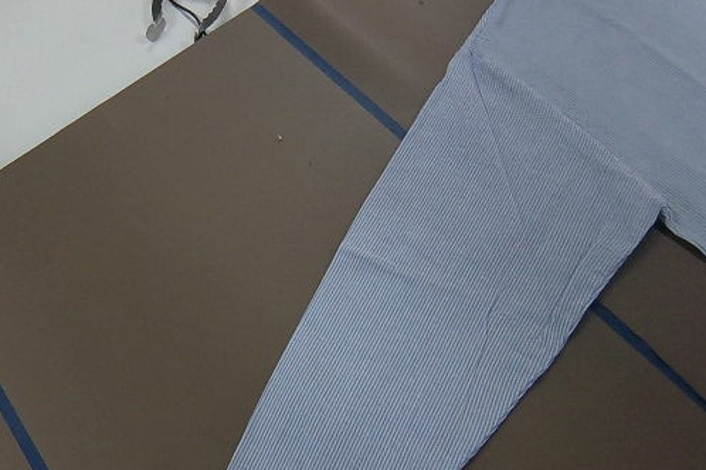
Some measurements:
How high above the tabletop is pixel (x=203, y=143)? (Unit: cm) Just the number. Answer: 0.0
